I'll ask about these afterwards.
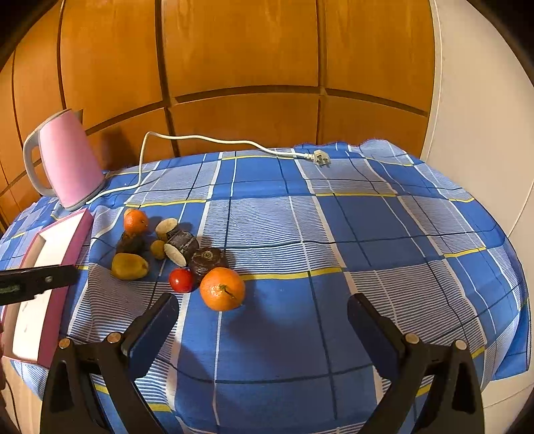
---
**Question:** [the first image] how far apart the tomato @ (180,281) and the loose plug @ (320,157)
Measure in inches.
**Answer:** Approximately 14.2 inches.

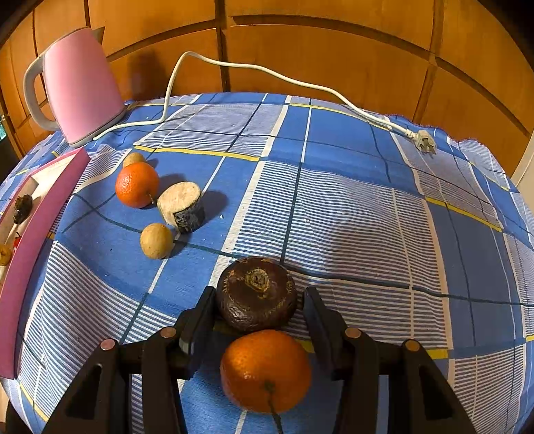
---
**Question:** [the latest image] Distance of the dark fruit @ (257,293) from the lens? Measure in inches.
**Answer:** Approximately 3.9 inches.

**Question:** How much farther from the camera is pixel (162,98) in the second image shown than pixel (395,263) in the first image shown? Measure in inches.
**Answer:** 5.5 inches.

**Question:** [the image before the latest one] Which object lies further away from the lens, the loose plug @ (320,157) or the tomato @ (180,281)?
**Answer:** The loose plug.

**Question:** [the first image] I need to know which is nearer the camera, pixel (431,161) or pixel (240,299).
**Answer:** Pixel (240,299).

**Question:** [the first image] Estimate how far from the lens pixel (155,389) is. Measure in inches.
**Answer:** Approximately 4.5 inches.

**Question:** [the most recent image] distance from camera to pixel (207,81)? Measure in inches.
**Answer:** Approximately 14.2 inches.

